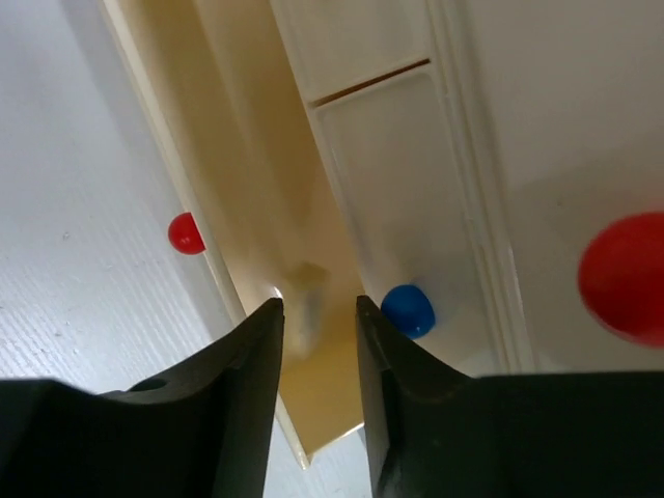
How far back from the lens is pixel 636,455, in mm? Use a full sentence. Pixel 636,455 sits 30 mm from the camera.
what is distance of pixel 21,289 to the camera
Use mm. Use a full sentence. Pixel 21,289 has a depth from the camera of 196 mm.
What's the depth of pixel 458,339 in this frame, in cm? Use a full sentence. Relative to the camera, pixel 458,339 sits at a depth of 12.6 cm.
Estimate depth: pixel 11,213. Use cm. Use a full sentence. Pixel 11,213 is at a depth of 18.8 cm.
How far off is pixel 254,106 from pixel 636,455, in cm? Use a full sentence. The real-world distance between pixel 636,455 and pixel 254,106 is approximately 18.8 cm.
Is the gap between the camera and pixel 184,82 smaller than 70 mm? No
